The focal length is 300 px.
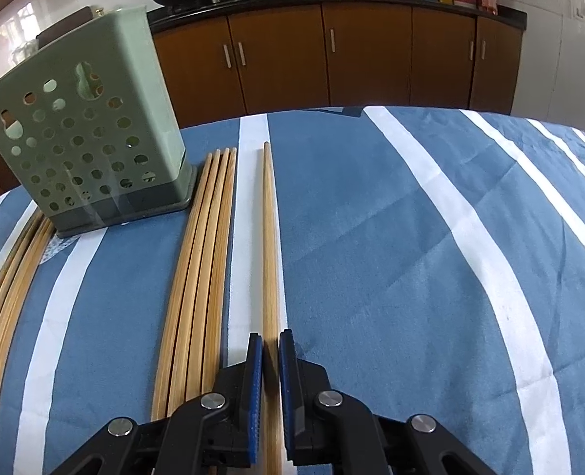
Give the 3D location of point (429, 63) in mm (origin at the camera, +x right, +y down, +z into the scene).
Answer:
(655, -835, 1146)

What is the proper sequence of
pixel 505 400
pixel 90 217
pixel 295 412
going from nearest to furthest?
pixel 295 412
pixel 505 400
pixel 90 217

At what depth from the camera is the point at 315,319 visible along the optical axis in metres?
0.13

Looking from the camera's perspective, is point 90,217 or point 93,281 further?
point 90,217

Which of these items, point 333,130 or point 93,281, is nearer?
point 93,281

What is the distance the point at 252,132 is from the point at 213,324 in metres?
0.20

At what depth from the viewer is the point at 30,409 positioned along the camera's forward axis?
9.7 cm

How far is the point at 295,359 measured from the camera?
0.315 ft

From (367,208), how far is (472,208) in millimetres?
76

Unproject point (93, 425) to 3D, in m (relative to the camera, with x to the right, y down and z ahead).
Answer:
(-0.092, 0.086, 0.097)

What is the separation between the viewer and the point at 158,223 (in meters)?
0.19

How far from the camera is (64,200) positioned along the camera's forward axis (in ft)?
0.58

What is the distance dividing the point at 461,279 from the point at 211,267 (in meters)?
0.13

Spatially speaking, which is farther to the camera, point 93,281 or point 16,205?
point 16,205

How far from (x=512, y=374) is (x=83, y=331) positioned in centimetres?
22.2

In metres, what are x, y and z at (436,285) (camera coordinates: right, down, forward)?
(0.073, 0.023, 0.139)

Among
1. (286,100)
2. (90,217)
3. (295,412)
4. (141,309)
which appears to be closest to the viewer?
(295,412)

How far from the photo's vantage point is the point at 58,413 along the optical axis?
9.8 centimetres

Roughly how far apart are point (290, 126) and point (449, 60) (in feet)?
4.53

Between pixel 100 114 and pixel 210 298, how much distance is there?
4.94 inches

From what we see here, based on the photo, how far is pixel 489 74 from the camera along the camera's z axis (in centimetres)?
117.0

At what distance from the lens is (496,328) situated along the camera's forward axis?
0.384 ft

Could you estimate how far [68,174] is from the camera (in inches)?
6.38
